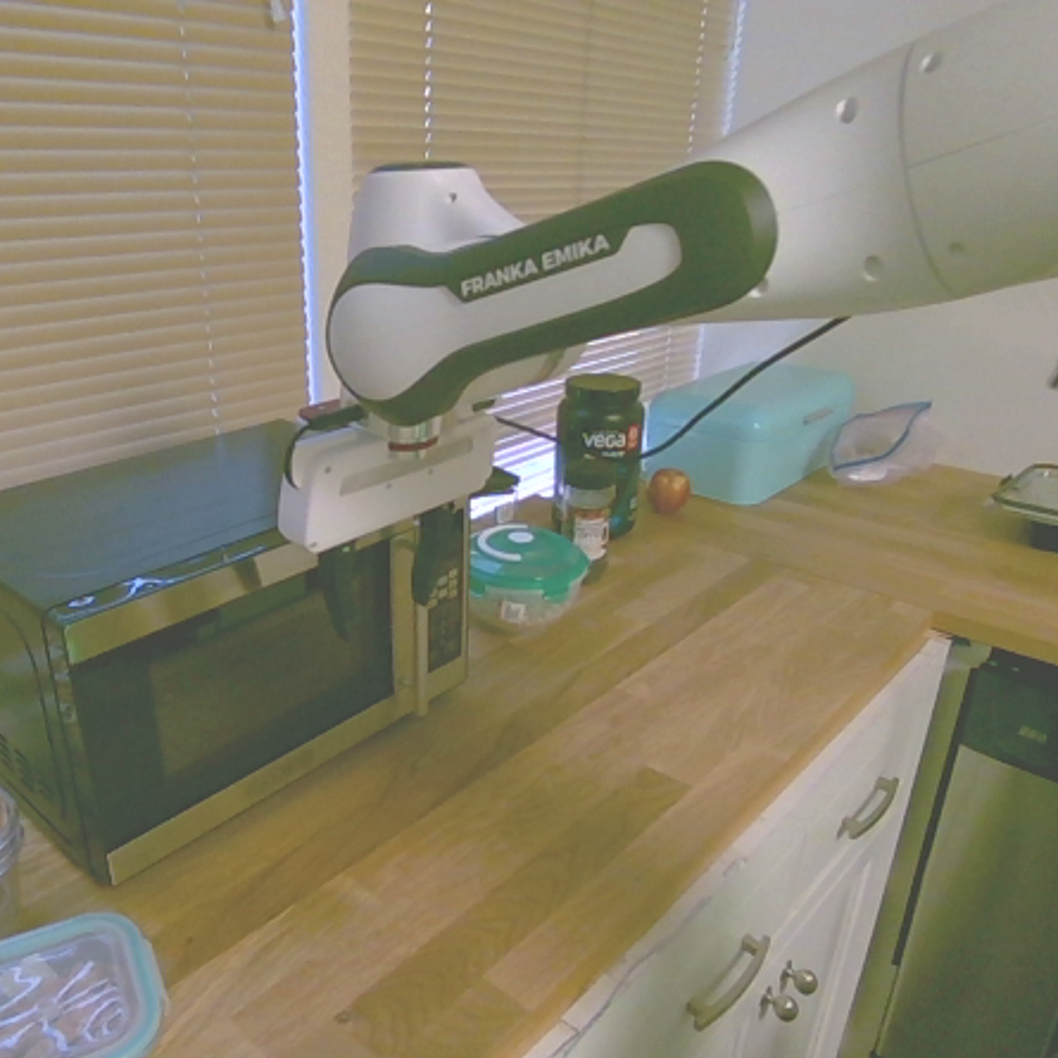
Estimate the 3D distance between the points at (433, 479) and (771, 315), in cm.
33.9
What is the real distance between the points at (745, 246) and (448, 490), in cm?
37.9
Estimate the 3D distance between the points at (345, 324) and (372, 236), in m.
0.118
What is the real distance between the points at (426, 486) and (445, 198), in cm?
22.2
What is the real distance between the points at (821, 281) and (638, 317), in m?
0.079
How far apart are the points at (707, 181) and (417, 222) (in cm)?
23.6
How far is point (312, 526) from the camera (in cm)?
67.1
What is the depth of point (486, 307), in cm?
48.2
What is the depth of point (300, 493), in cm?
66.0
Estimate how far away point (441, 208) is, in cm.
59.9
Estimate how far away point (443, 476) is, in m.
0.751
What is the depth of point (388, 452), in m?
0.696
